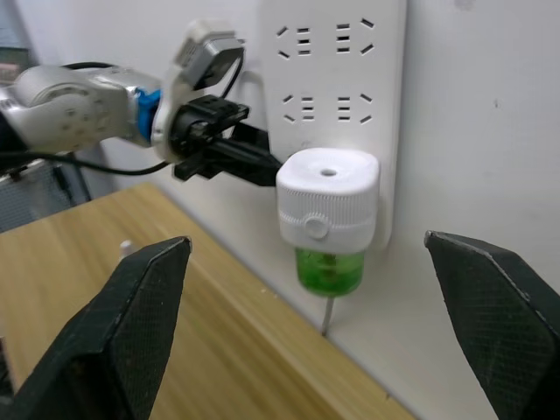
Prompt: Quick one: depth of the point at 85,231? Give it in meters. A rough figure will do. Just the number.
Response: 0.58

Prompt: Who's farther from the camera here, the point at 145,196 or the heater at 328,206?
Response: point at 145,196

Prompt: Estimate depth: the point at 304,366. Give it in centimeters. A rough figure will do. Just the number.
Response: 39

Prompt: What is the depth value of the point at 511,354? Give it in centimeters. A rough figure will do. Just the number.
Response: 7

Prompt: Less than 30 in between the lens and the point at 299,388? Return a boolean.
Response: True

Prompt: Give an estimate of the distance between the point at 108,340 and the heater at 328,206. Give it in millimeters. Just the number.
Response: 154

